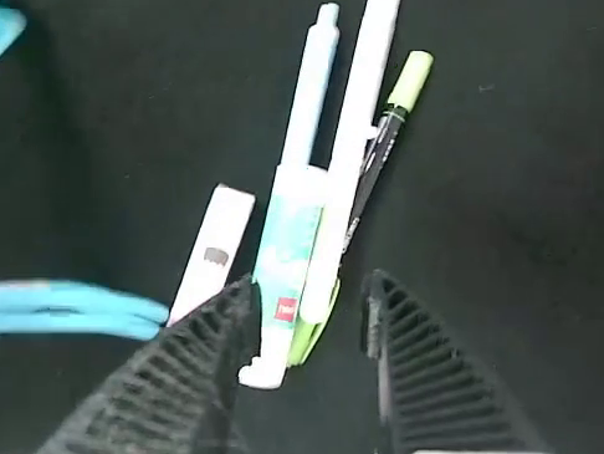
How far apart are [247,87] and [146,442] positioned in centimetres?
17.7

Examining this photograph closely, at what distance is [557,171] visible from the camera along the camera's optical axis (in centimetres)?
24.0

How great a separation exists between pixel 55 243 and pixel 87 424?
6.33 inches

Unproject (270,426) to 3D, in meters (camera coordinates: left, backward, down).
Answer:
(0.013, -0.232, 0.081)

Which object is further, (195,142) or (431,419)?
(195,142)

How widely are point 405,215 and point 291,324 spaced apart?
0.067 m

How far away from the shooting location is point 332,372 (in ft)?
0.766

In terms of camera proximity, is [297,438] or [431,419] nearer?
[431,419]

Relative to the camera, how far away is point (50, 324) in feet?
0.667

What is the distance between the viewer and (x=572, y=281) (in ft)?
0.781

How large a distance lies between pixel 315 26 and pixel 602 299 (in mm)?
166

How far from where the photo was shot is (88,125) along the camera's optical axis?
0.773 feet

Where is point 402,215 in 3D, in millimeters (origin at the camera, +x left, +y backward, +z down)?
(-42, -237, -5)

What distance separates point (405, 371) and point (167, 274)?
152 mm

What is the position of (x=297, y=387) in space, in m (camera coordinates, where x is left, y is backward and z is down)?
(0.002, -0.233, 0.066)

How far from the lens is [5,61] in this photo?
236 millimetres

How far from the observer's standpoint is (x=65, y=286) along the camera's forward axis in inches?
8.23

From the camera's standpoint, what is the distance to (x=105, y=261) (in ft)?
0.764

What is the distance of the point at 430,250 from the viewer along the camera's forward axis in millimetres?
237

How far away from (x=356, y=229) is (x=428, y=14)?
0.320 ft
